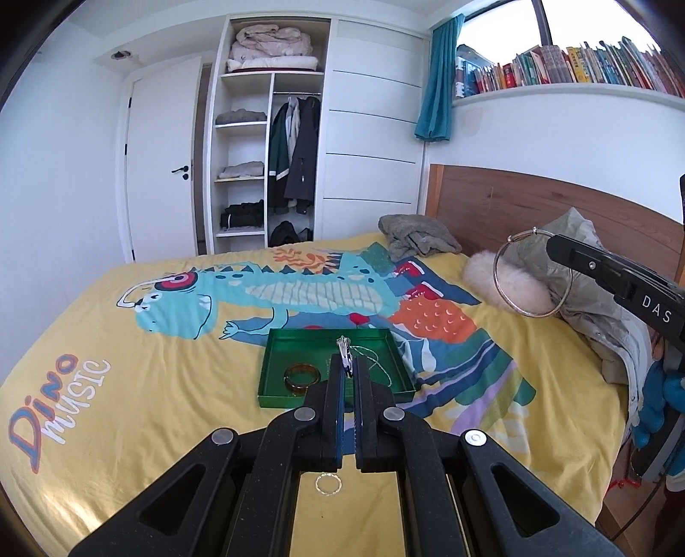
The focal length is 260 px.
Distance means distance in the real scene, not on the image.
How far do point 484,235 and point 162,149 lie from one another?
237.8cm

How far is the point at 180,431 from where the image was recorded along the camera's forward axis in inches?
14.11

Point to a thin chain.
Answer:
(375, 362)

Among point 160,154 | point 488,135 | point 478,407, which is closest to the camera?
point 478,407

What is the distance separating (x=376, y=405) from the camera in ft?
0.285

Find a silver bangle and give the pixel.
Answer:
(533, 274)

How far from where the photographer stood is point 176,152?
1537 millimetres

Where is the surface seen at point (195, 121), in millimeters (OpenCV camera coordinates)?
(-1182, -1321, 1464)

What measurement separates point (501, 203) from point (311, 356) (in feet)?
3.345

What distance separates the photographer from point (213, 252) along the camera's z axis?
1609mm

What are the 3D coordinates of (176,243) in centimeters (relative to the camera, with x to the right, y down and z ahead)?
(-146.3, -41.6, 187.0)

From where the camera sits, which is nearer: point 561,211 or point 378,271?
point 561,211

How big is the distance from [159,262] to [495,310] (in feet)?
4.882

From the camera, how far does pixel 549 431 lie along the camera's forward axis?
12.78 inches

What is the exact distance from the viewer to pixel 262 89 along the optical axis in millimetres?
1487

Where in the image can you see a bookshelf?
(578, 69)

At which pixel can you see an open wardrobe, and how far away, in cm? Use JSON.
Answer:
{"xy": [274, 129], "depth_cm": 146.6}

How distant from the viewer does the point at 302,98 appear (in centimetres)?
151.3

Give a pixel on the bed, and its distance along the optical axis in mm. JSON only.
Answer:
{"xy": [141, 326], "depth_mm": 603}

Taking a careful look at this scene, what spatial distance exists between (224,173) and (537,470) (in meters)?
2.076

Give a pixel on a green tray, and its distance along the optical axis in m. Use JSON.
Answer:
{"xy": [274, 360], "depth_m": 0.573}

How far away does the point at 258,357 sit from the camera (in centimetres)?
57.0

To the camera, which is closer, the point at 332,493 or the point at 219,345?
the point at 332,493
